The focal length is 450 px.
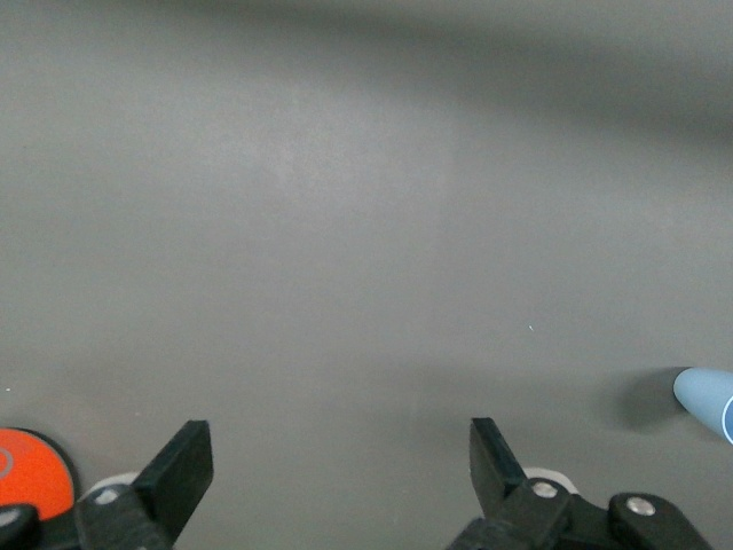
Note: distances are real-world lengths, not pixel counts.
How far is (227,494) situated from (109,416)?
7.79 inches

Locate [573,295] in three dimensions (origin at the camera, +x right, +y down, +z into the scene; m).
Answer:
(0.266, 0.020, 0.579)

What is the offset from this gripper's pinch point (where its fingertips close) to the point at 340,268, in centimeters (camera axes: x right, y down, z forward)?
(-2.8, -7.7, 42.2)

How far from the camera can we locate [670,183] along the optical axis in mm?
563

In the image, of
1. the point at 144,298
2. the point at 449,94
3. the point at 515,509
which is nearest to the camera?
the point at 515,509

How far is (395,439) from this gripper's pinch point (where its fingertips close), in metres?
0.47

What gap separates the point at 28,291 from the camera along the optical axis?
60.5 cm

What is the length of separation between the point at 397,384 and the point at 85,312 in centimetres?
43.9

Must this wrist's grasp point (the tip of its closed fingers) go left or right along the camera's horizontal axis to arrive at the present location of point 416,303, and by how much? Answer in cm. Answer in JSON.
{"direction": "right", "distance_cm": 7.1}

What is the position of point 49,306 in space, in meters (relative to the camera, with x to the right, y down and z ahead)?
(-0.441, 0.037, 0.605)

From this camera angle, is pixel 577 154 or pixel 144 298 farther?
pixel 144 298

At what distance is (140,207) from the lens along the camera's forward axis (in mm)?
589

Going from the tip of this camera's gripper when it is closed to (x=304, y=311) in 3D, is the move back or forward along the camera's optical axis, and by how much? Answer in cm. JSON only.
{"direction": "forward", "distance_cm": 42.8}

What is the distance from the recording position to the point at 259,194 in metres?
0.58

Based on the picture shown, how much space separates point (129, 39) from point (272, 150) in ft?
0.77

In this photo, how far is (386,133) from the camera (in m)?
0.57

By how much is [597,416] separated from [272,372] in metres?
0.44

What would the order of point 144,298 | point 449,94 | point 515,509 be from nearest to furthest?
1. point 515,509
2. point 449,94
3. point 144,298

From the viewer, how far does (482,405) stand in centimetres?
59.5

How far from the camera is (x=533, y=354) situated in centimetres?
58.7

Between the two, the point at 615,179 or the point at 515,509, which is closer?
the point at 515,509

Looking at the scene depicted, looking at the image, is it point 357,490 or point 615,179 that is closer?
point 615,179

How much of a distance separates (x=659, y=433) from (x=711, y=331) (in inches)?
5.97

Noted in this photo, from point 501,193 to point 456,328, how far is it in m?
0.18

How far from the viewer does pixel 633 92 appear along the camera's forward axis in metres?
0.55

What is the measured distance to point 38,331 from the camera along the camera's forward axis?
0.61m

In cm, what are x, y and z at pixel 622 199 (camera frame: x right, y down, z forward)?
(32.4, -10.3, 56.6)
